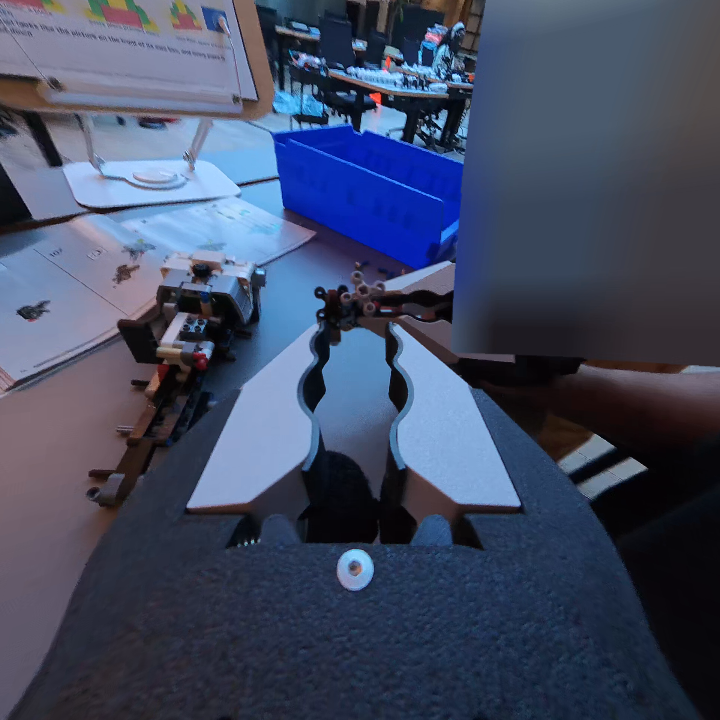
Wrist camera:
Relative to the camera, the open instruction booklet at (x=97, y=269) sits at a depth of 31 cm.
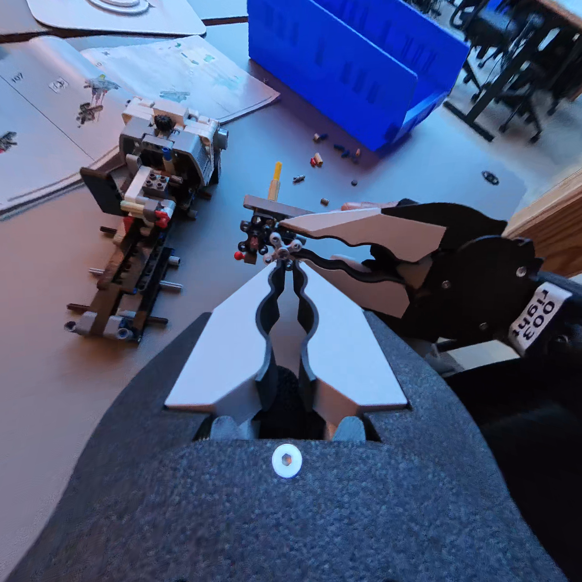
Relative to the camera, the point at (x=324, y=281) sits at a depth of 12 cm.
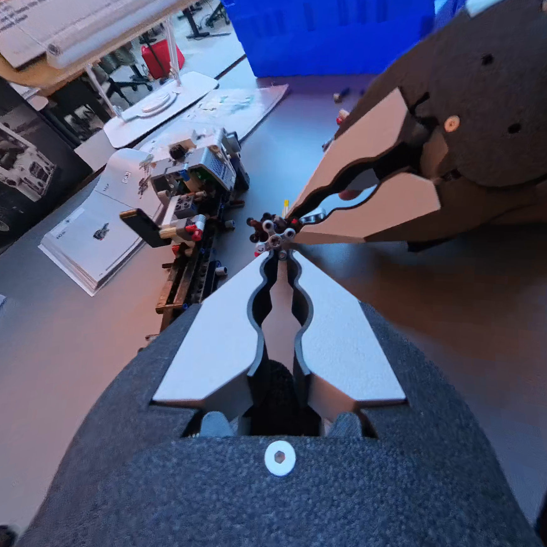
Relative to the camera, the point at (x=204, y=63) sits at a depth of 58 cm.
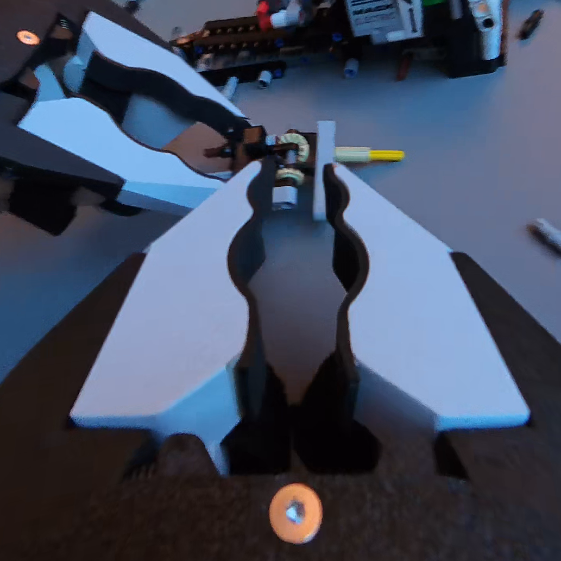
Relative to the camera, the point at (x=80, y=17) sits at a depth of 18 cm.
